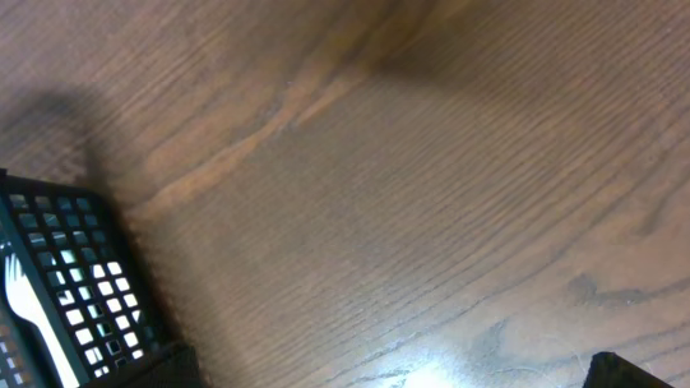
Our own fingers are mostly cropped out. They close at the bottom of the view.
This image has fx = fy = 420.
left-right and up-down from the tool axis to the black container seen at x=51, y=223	0.205m to the left and 0.029m down.
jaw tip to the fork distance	0.343m.
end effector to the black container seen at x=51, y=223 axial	0.153m.
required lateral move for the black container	Left.
